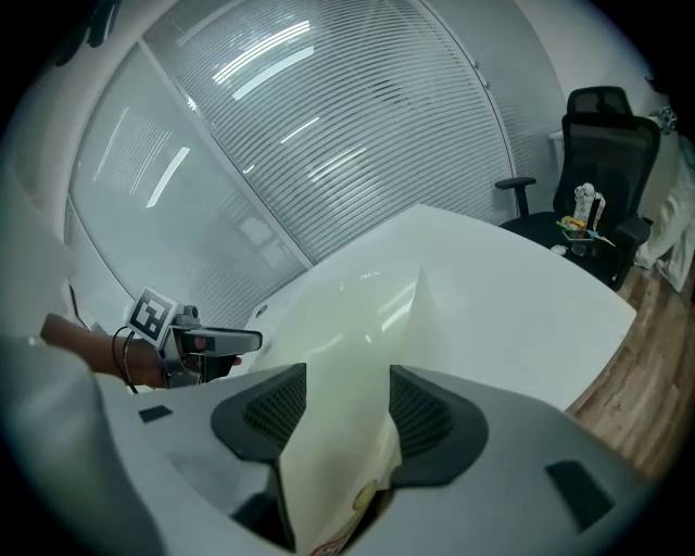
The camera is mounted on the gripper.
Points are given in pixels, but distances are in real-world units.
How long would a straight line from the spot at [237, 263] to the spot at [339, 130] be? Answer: 63.5 centimetres
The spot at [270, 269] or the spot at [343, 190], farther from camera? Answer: the spot at [270, 269]
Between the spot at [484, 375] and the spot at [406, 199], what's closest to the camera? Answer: the spot at [484, 375]
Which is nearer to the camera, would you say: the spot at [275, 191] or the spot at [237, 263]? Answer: the spot at [275, 191]
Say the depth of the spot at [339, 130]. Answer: 43.6 centimetres
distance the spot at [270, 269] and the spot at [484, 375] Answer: 70.7 centimetres
